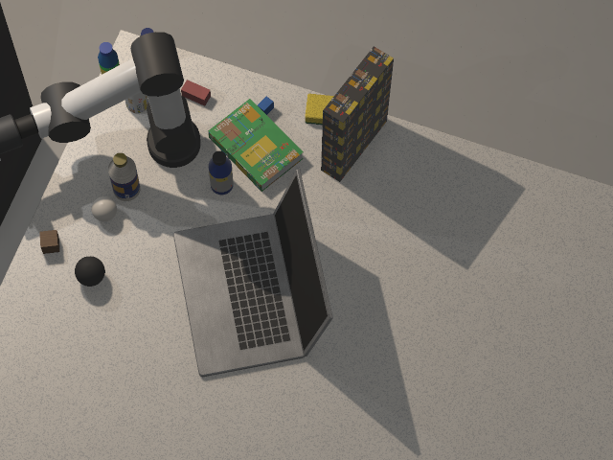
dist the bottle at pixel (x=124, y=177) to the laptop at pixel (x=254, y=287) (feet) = 1.2
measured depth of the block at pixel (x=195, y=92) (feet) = 12.2
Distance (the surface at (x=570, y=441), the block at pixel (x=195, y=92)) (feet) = 3.8
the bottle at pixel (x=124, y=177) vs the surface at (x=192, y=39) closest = bottle at pixel (x=124, y=177)
